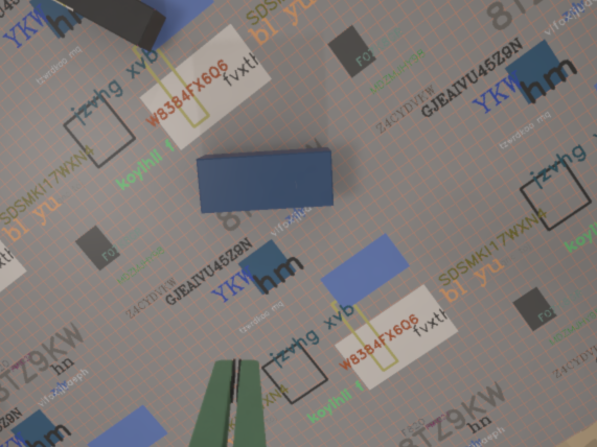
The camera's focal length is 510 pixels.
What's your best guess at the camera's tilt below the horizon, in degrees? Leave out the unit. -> 78
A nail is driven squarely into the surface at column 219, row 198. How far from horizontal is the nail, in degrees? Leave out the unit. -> 90
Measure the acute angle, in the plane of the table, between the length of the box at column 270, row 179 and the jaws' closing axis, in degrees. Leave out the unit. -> 4
